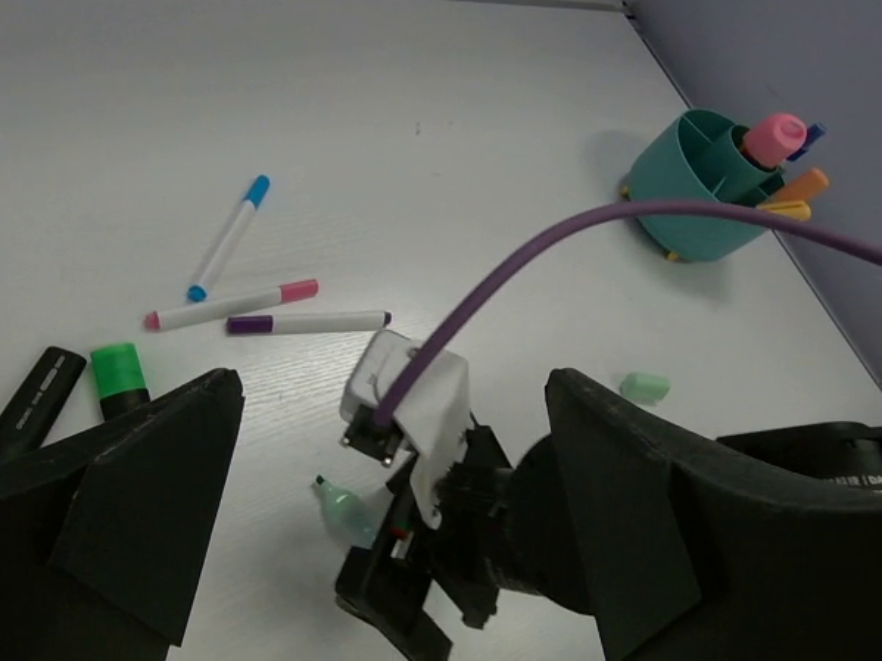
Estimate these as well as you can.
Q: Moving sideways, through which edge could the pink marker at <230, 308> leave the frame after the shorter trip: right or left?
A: Left.
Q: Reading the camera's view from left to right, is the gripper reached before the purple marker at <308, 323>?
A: No.
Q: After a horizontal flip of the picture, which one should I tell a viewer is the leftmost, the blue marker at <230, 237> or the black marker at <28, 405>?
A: The blue marker.
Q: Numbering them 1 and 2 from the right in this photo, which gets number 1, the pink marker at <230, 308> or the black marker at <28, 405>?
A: The pink marker.
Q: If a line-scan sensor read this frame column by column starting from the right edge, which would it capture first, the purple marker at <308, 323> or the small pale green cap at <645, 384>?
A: The small pale green cap.
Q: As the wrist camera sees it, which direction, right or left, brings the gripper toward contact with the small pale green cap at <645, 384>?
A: Right.
